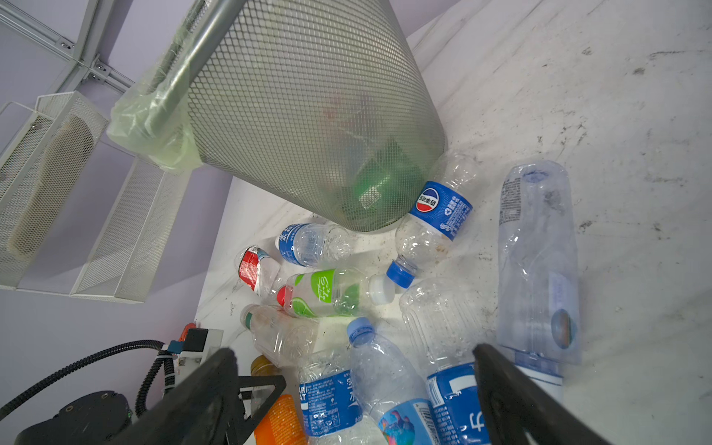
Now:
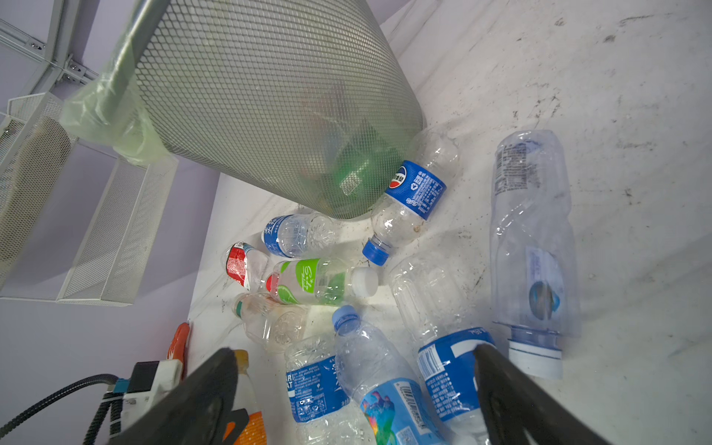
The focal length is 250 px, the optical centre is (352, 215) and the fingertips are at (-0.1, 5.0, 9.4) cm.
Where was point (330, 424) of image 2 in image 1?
[343, 440]
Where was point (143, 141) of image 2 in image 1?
[182, 153]
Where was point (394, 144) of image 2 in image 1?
[417, 162]
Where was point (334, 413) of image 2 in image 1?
[348, 429]
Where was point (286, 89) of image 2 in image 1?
[320, 109]
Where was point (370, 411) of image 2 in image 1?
[390, 430]
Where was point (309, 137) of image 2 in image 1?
[334, 151]
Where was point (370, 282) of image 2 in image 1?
[389, 288]
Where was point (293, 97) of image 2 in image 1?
[325, 117]
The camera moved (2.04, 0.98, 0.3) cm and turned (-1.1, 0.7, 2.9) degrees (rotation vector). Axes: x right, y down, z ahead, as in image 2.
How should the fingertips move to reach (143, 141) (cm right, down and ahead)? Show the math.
Same point in image 1: (182, 153)
Lens distortion: small
With the camera's turn undone = (182, 153) rotated by (1.1, -0.7, -2.9) degrees = (174, 156)
Parallax in x = 174 − 143 = 31 px
Pixels from centre = 174 − 352 = -178 px
Depth = (focal length × move right − pixels from centre × move ahead) / parallax = (250 × 2.04 − (-178) × 0.3) / 31 = (510 − (-53.4)) / 31 = 563.4 / 31 = 18.2 cm
Right of the camera ≈ -15.2 cm
Down from the camera ≈ -5.0 cm
Offset = (right, down, depth) − fingertips = (-15.2, -5.0, 18.2) − (-0.1, 5.0, 9.4) = (-15.1, -10.0, 8.8) cm
Between the fingers? no
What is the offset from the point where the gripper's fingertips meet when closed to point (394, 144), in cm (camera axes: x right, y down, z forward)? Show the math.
Same point in image 1: (417, 162)
Lens distortion: small
With the camera's turn undone = (417, 162) rotated by (1.1, -0.7, -2.9) degrees = (411, 154)
Parallax in x = 411 − 394 = 17 px
Pixels from centre = 411 − 352 = 59 px
Depth = (focal length × move right − pixels from centre × move ahead) / parallax = (250 × 2.04 − 59 × 0.3) / 17 = (510 − 17.7) / 17 = 492.3 / 17 = 29.0 cm
Right of the camera ≈ 4.9 cm
Down from the camera ≈ -7.6 cm
Offset = (right, down, depth) − fingertips = (4.9, -7.6, 29.0) − (-0.1, 5.0, 9.4) = (5.0, -12.6, 19.6) cm
Between the fingers? no
